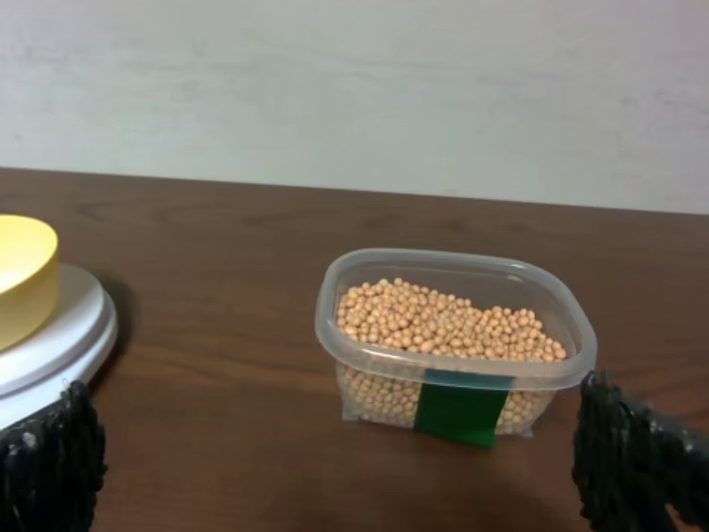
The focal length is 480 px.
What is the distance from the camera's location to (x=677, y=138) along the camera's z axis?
56.4cm

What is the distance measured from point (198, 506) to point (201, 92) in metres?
0.462

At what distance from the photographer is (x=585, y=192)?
0.604m

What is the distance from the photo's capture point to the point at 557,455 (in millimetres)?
292

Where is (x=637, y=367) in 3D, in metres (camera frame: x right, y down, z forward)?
(0.209, 0.075, 0.364)

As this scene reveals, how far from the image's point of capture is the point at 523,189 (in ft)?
1.985

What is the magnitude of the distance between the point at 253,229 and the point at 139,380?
0.741 ft

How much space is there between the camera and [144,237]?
48.8 centimetres

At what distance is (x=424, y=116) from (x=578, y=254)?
8.98 inches

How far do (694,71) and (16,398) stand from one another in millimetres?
681

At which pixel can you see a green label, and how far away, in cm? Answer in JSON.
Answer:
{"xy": [463, 411], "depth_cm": 27.5}

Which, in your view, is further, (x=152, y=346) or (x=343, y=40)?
(x=343, y=40)

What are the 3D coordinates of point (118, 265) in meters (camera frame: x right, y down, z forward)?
(-0.224, -0.001, 0.442)

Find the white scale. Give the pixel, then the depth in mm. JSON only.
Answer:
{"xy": [2, 374], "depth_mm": 264}

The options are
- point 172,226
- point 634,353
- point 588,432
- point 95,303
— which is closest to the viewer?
point 588,432

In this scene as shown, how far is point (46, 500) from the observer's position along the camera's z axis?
7.9 cm

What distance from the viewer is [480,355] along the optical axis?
0.905 ft

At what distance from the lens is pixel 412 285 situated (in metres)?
0.329

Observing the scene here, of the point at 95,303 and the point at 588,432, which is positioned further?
the point at 95,303

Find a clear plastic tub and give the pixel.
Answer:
(455, 348)
